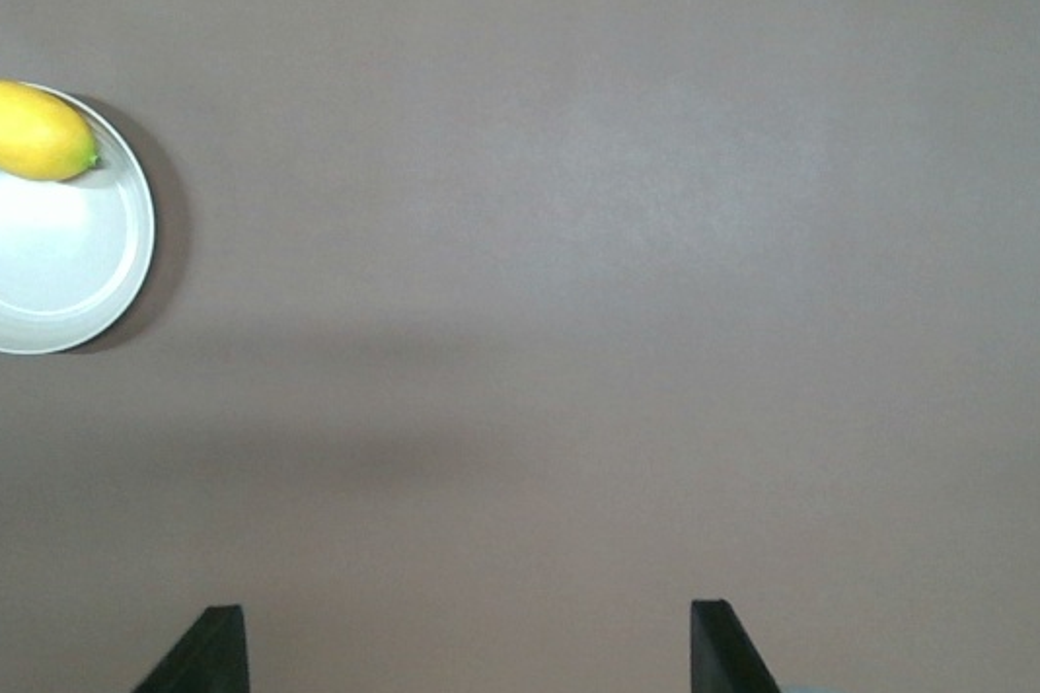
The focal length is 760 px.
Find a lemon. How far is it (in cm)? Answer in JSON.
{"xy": [20, 129], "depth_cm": 49.8}
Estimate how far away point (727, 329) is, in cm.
58.5
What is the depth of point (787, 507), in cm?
60.1
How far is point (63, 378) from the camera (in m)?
0.585
